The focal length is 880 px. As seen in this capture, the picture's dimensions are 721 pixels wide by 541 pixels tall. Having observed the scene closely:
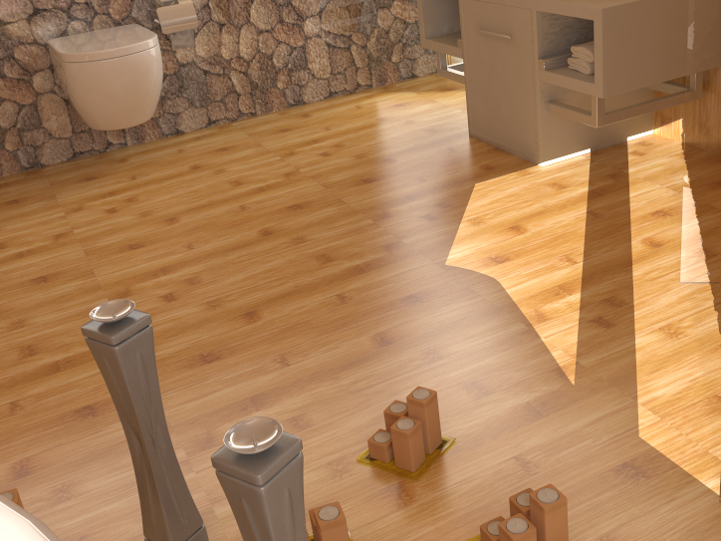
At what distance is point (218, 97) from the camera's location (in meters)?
3.95

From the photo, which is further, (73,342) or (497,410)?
(73,342)

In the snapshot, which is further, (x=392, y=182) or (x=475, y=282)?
(x=392, y=182)

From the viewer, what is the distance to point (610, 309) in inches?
83.0

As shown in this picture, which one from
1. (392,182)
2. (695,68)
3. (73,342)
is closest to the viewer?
(695,68)

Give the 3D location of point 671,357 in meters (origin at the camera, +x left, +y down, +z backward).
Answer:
(-0.67, 0.19, -1.89)

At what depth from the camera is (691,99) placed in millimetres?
1927

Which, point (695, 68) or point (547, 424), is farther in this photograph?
point (695, 68)

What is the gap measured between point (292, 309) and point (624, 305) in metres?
0.84

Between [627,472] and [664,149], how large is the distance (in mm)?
1746

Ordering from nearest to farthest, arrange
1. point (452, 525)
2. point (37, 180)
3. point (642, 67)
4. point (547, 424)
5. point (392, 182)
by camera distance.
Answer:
1. point (452, 525)
2. point (547, 424)
3. point (642, 67)
4. point (392, 182)
5. point (37, 180)

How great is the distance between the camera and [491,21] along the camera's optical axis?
10.0 ft

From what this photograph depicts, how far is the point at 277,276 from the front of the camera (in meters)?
2.51

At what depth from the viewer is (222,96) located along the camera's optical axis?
3.96m

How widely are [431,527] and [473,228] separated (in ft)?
4.15

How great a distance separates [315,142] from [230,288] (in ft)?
4.18

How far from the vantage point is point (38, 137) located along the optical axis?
3.69 m

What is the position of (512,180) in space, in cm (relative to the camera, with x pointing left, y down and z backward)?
(-51, -30, -295)

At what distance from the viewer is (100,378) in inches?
83.8

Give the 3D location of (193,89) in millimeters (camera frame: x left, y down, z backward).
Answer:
(732, -796, -3896)

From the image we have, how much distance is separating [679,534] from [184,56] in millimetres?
3036

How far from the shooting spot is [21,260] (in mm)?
2861

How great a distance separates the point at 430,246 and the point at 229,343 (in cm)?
69
